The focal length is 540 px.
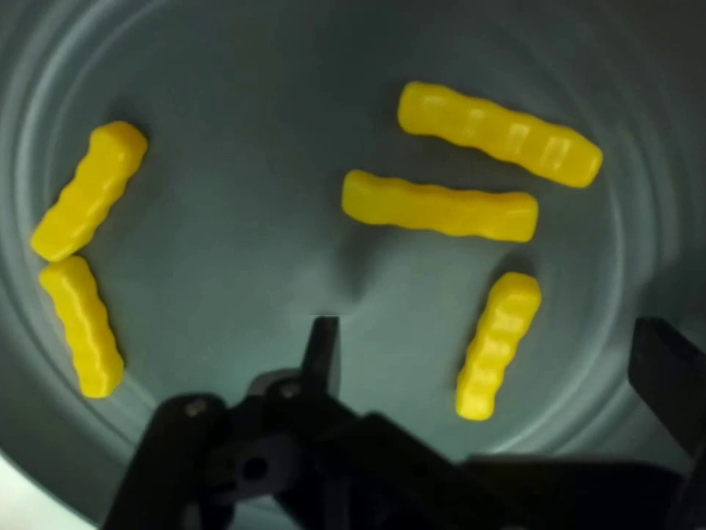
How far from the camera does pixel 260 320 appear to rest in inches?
7.57

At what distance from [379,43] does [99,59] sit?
0.078m

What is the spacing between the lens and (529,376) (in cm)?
18.3

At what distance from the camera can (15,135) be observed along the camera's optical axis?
0.163 m

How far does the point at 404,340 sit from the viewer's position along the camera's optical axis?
186 mm

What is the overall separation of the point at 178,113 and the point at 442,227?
84mm

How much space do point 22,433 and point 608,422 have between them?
206 mm

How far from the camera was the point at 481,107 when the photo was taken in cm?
13.8

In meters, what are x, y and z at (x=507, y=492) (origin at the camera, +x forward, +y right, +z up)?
(0.084, 0.024, -0.036)

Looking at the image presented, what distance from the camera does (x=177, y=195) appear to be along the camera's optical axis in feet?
0.569

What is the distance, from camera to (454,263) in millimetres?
169

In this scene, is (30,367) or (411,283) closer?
(411,283)

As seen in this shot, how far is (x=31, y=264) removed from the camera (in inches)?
7.40

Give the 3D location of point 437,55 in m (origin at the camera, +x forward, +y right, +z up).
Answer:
(0.141, 0.022, 0.055)

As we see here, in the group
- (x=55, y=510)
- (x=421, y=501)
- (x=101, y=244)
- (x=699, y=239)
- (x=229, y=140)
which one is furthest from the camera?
(x=55, y=510)

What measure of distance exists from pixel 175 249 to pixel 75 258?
0.033 metres

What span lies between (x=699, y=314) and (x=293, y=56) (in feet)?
0.438

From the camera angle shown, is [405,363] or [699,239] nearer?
[699,239]

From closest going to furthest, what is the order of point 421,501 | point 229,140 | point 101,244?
point 421,501 → point 229,140 → point 101,244

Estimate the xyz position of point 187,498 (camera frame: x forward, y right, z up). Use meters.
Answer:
(0.087, -0.026, -0.037)

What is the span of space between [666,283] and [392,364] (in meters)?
0.092

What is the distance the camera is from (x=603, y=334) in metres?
0.168

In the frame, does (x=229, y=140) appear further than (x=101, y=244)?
No
